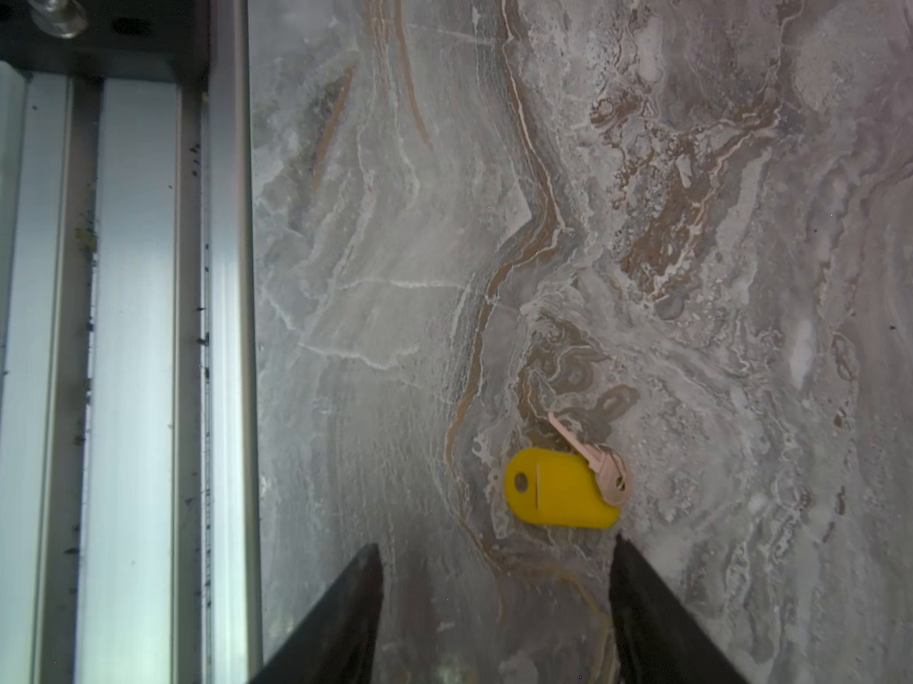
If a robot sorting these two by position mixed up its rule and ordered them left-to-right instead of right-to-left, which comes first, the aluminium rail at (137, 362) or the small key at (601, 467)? the aluminium rail
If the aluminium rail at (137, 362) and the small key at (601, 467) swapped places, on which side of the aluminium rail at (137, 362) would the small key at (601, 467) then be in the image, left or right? left
